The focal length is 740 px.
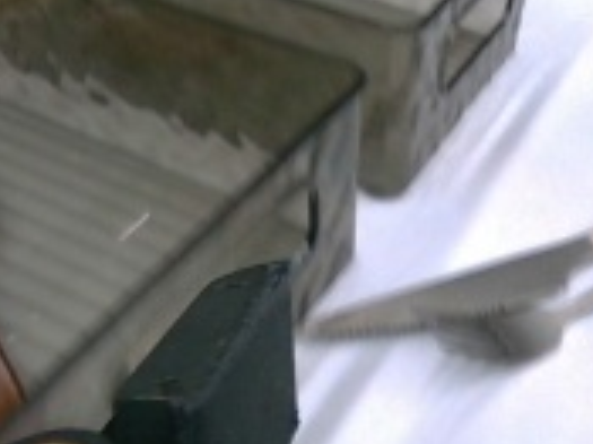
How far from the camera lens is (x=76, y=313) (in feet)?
0.859

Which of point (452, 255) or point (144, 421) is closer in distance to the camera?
point (144, 421)

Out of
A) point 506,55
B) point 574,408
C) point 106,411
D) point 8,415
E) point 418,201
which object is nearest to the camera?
point 8,415

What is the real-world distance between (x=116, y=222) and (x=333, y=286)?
0.284 feet

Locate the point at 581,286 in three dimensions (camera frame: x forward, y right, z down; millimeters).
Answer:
(262, 107, 24)

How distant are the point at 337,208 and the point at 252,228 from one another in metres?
0.053

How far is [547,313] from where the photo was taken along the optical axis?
9.93 inches

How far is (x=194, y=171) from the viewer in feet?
1.002

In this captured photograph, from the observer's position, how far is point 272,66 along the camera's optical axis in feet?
0.804

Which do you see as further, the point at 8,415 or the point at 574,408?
the point at 574,408

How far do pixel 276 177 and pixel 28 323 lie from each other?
0.365 ft

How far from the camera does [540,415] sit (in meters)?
0.223

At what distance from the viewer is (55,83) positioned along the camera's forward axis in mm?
320

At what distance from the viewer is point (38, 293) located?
0.884 ft

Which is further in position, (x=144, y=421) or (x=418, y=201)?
(x=418, y=201)

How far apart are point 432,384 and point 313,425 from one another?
0.133 feet

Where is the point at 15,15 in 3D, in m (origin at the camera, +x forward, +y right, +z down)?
(0.308, -0.103, -0.077)

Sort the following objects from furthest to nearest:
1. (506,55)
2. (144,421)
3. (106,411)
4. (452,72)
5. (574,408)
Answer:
(506,55)
(452,72)
(574,408)
(106,411)
(144,421)

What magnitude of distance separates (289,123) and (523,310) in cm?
10.4

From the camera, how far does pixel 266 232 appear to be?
205mm

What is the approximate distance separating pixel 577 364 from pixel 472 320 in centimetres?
3.9

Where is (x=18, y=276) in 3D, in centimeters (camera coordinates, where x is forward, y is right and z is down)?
(27.5, -9.3, 1.9)

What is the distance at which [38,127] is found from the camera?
0.335 m
